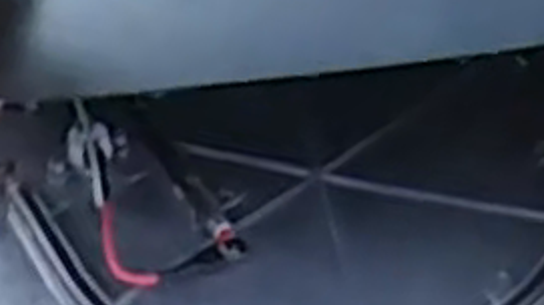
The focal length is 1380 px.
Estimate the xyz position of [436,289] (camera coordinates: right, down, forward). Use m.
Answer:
(0.052, 0.043, 0.434)

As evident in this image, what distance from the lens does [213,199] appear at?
472 millimetres

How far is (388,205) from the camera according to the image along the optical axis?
0.466 metres

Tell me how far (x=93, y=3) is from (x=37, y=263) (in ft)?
0.443

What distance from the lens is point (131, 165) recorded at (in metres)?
0.480

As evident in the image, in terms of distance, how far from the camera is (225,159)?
0.486m

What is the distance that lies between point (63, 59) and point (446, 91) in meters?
0.192

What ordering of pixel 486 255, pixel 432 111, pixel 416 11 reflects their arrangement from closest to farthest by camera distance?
pixel 416 11, pixel 486 255, pixel 432 111

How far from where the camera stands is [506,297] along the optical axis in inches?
16.73

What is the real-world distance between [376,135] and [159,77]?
163 mm

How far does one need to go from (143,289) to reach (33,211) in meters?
0.055

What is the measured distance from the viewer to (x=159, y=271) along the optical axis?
1.468ft

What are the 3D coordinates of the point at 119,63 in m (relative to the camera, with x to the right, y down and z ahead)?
(-0.038, -0.022, 0.347)

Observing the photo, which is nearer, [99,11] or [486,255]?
[99,11]

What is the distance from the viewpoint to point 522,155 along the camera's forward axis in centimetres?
47.4

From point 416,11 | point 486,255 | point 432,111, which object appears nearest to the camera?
point 416,11

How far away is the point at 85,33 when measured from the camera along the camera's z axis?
35.1 cm

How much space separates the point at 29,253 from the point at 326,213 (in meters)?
0.100

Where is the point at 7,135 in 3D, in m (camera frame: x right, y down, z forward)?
(-0.094, -0.006, 0.493)

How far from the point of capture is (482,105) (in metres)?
0.497

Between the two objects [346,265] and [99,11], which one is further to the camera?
[346,265]

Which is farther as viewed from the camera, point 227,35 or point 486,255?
point 486,255

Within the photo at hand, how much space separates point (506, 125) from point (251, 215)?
3.83 inches
